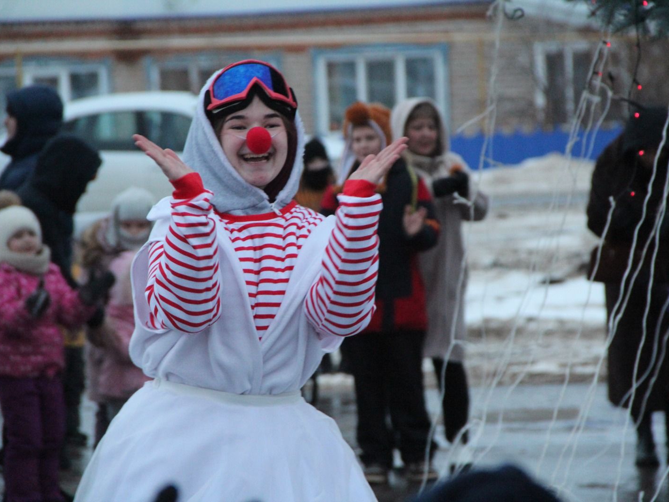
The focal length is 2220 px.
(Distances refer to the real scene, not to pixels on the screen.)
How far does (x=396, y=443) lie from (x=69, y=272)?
2.04 m

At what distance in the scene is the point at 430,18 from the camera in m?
43.7

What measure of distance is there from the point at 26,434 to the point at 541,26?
1193 inches

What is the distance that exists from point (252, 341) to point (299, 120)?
0.87 m

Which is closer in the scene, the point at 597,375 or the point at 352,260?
the point at 352,260

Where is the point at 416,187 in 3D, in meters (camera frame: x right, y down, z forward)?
(0.44, -0.34, 11.86)

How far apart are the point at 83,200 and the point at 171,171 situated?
69.6ft

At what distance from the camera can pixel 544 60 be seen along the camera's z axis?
4274 centimetres

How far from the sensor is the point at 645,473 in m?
11.7

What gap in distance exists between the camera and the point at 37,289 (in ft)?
34.6

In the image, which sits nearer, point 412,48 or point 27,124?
point 27,124

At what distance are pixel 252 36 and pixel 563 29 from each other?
6.46 metres

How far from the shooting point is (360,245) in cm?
555

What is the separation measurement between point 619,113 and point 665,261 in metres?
30.3

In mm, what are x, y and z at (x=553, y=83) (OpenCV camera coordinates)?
(4262, -3260, 43019)

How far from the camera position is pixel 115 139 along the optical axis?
27.7m

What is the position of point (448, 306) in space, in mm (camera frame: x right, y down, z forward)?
(638, 309, 12358)

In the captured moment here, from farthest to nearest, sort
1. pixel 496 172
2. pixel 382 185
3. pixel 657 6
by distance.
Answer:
pixel 496 172 > pixel 382 185 > pixel 657 6

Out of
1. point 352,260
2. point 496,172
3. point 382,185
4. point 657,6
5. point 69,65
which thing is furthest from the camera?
point 69,65

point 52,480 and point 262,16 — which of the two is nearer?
point 52,480

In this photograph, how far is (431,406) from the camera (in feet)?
50.3

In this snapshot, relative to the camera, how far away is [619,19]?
9606 millimetres

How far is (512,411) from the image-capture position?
15.0 meters
